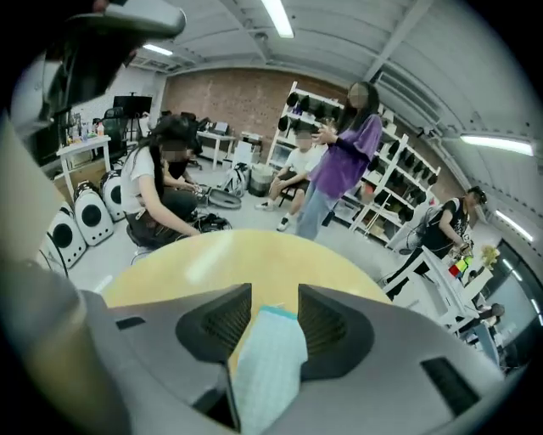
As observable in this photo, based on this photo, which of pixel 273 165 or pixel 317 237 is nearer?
pixel 317 237

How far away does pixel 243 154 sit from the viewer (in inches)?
93.13

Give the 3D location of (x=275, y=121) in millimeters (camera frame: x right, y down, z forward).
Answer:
(31, -2137, 2347)

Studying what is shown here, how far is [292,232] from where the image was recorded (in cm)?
164.0

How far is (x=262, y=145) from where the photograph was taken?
8.745 feet

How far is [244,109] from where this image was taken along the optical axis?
2.352 metres

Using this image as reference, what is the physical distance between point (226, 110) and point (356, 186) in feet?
10.945

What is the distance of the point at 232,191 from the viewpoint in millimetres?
1839

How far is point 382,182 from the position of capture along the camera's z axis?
176.9cm

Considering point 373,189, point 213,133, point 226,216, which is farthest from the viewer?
point 213,133

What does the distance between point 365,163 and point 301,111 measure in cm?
184.2

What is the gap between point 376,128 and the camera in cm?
52.7

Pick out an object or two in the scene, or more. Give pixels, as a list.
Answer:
- pouch [270, 357]

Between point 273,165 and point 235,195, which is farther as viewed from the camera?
point 273,165

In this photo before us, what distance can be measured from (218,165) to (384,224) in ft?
14.202

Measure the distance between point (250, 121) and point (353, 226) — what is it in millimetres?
3156

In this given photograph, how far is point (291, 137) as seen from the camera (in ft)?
6.246

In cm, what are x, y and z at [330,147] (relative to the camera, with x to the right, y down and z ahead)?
(38.6, -50.0, 76.4)
